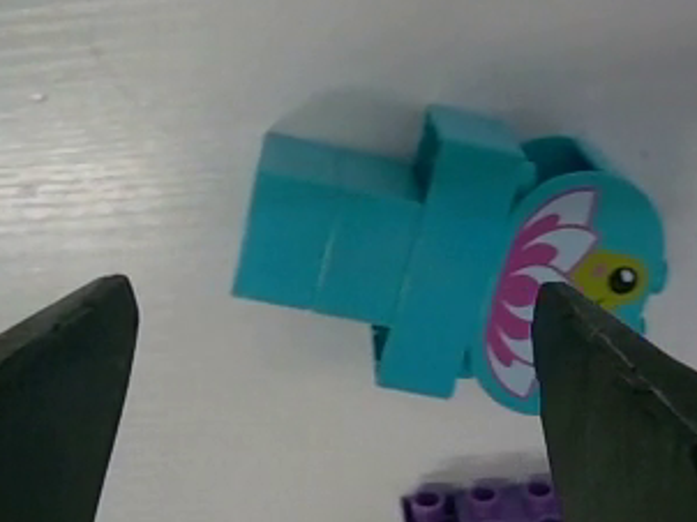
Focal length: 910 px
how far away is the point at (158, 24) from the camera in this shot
8.5in
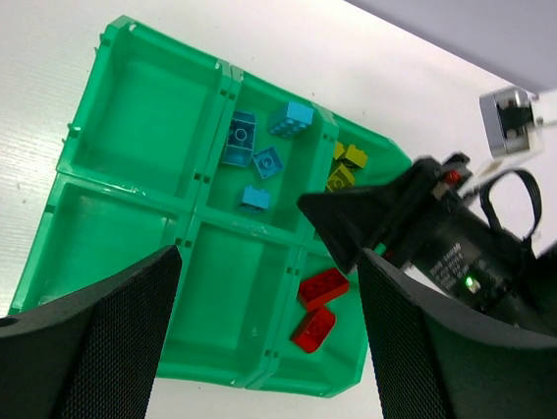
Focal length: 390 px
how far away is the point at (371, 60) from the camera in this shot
21.6in
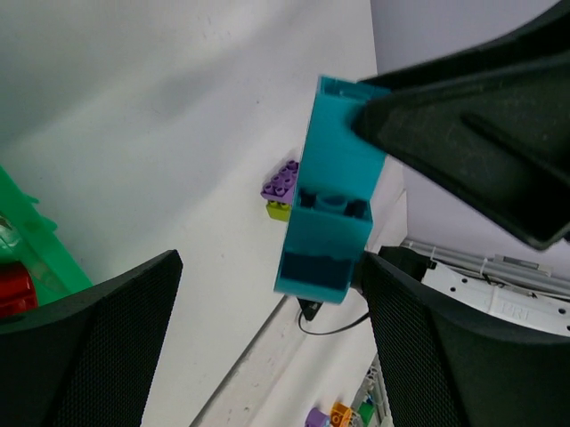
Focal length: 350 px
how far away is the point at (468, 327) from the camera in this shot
2.9in
